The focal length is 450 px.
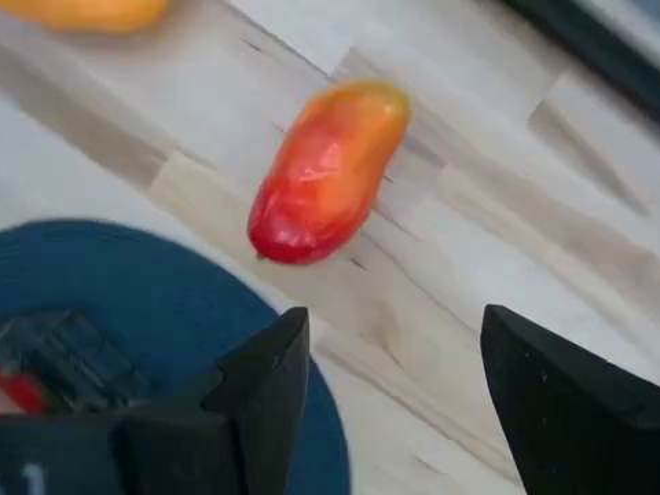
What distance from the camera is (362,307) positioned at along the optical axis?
0.976ft

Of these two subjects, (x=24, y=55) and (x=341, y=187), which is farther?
(x=24, y=55)

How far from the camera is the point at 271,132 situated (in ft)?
0.952

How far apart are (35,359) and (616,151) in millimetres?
415

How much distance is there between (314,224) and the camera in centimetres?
24.3

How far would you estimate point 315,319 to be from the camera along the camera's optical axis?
301 millimetres

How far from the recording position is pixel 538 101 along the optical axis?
27.5cm

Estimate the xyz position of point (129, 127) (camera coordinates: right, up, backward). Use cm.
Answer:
(-13.0, 7.8, -29.7)

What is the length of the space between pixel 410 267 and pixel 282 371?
22.2 centimetres

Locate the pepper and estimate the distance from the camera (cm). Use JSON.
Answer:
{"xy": [325, 171], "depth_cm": 23.6}

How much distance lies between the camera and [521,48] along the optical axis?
272 millimetres

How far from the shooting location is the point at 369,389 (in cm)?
30.3

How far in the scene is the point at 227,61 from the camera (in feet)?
0.943

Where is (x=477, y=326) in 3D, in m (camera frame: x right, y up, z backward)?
(0.100, -0.053, -0.293)

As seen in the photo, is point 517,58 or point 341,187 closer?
point 341,187

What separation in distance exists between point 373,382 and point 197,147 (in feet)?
0.642

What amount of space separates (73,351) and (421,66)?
0.988 ft
